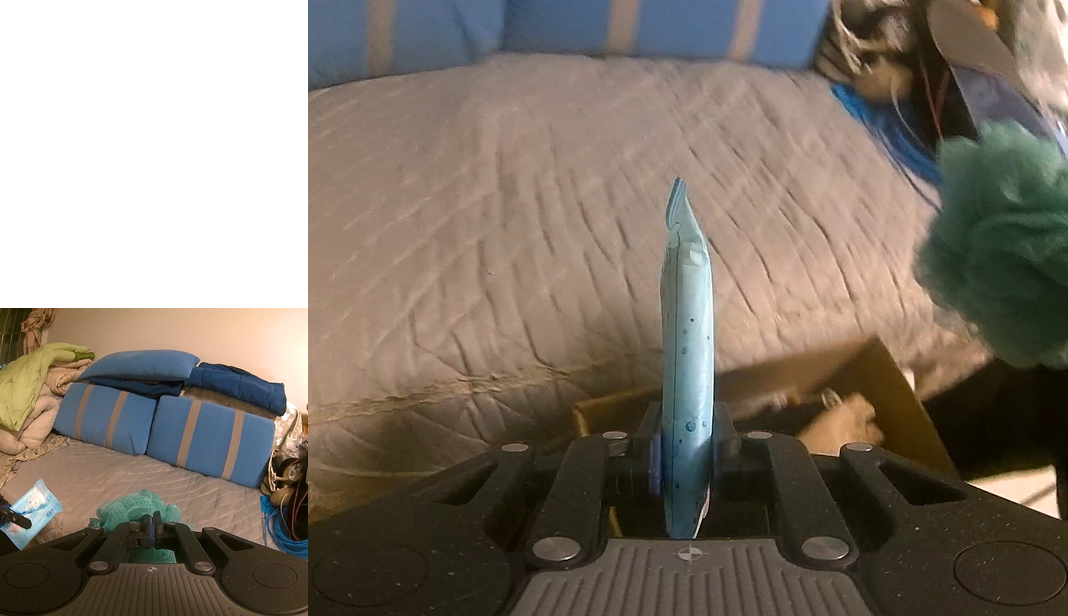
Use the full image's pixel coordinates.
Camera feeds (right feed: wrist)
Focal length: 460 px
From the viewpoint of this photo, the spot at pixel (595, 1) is 0.563 m away.
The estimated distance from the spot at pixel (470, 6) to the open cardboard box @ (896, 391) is 0.712 m.
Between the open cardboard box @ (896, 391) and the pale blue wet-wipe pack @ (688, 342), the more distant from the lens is the open cardboard box.
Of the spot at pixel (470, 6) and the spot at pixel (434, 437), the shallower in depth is the spot at pixel (434, 437).
